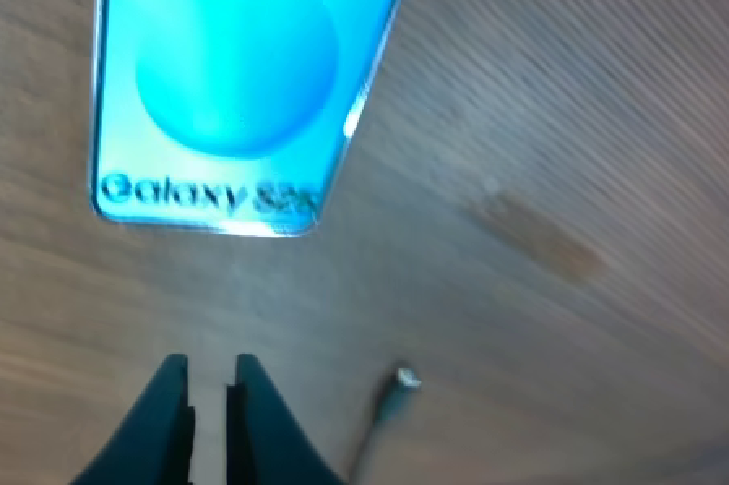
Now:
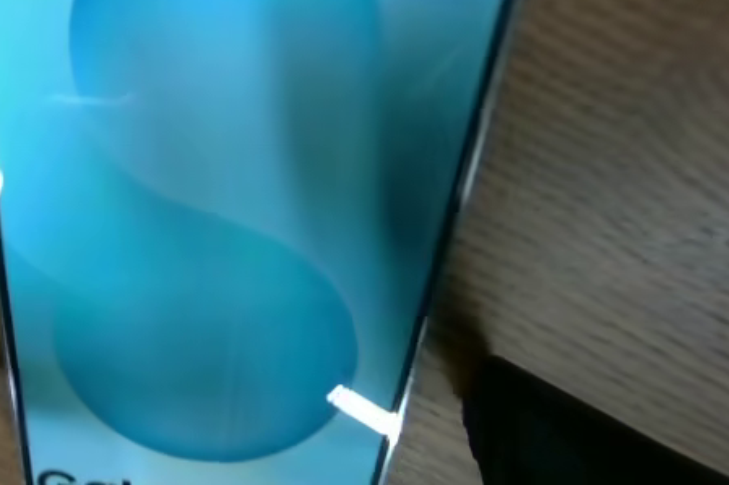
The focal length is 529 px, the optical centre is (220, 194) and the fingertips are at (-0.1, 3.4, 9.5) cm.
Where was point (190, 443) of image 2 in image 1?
[218, 140]
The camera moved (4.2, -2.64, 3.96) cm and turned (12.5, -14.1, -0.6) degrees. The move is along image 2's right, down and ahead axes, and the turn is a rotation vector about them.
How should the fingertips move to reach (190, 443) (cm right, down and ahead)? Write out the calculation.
In image 1: (218, 140)
Lens distortion: small
With the camera's turn undone = (218, 140) rotated by (-12.5, 14.1, 0.6) degrees = (351, 257)
Disparity in y = 257 − 443 = -186 px
Pixels from centre = 257 − 194 = 63 px
Depth = (focal length × move down − pixels from centre × move ahead) / disparity = (529 × (-2.64) − 63 × 3.96) / (-186) = (-1396.56 − 249.48) / (-186) = -1646.04 / (-186) = 8.8 cm
Right of the camera = (x − centre x) × depth / focal length = (190 − 220) × 8.8 / 529 = -0.5 cm
Down from the camera = (y − centre y) × depth / focal length = (443 − 194) × 8.8 / 529 = 4.1 cm
From the fingertips = (right, down, depth) − fingertips = (-0.5, 4.1, 8.8) − (-0.1, 3.4, 9.5) = (-0.4, 0.7, -0.7) cm
Between the fingers? yes
